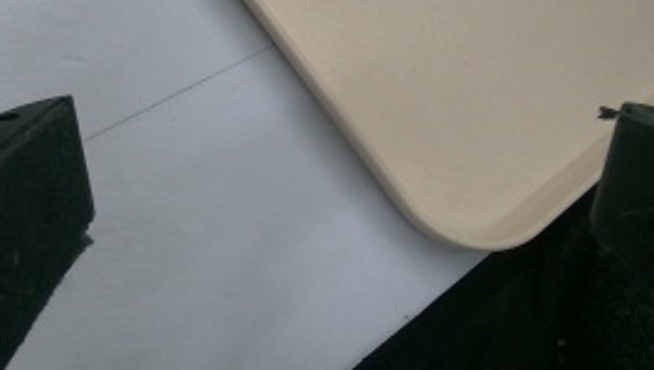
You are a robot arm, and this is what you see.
viewer distance to pixel (393, 341): 18 centimetres.
estimated 3D distance, pixel (393, 341) to pixel (541, 321): 9 centimetres.
sensor-to-pixel (541, 321) distance: 24 centimetres.
